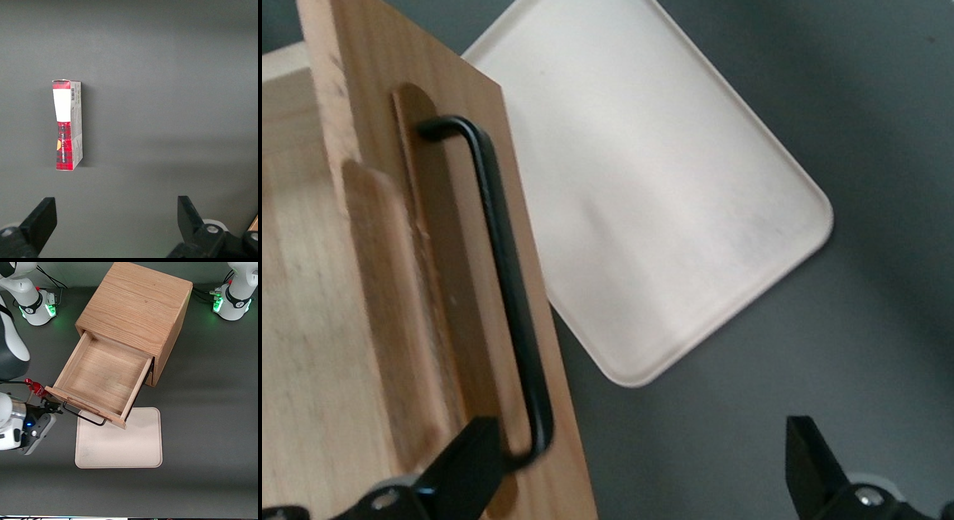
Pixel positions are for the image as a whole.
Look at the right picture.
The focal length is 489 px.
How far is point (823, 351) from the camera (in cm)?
44.5
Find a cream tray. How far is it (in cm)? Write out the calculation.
Location: (664, 171)
Endpoints: (492, 25), (738, 312)
Size in pixels = √((738 − 492)² + (312 − 25)²) = 378 px
True size ≈ 38.6 cm
Depth = focal length × true size / size in pixels = 489 × 38.6 / 378 = 49.9 cm
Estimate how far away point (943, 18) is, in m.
0.418
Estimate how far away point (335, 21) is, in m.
0.159
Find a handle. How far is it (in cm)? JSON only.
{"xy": [506, 283], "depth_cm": 18.7}
